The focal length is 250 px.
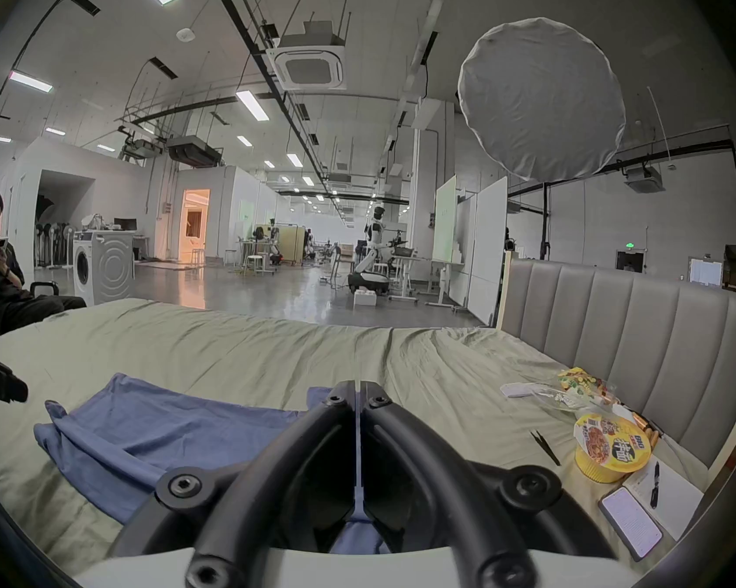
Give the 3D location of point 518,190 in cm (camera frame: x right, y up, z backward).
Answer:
(570.8, 378.1, -771.8)

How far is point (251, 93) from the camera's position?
298.0 cm

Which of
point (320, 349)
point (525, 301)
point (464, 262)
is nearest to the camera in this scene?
point (320, 349)

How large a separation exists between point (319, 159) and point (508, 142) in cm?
783.3

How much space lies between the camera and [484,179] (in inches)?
260.25

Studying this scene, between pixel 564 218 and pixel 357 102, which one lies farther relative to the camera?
pixel 564 218

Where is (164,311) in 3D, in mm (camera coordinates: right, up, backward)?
(-883, -93, -841)

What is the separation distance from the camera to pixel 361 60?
3627 mm

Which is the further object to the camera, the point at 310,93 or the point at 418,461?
the point at 310,93

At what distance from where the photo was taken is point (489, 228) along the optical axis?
2799 mm

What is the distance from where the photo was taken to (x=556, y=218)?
6323mm

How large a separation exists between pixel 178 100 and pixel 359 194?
20.665ft

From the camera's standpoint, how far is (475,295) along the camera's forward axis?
3167 millimetres

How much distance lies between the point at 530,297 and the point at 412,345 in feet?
1.75

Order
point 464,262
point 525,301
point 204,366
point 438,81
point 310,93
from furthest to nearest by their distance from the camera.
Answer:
1. point 310,93
2. point 438,81
3. point 464,262
4. point 525,301
5. point 204,366

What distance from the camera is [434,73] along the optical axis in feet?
12.57

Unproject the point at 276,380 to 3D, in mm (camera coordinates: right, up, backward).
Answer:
(-215, -209, -544)

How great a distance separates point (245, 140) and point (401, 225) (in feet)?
18.66

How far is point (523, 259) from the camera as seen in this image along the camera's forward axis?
98.0 centimetres

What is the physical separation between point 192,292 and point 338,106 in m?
5.95

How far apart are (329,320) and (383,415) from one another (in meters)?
2.81

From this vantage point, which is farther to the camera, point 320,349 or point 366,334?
point 366,334

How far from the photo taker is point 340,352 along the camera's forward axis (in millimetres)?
755
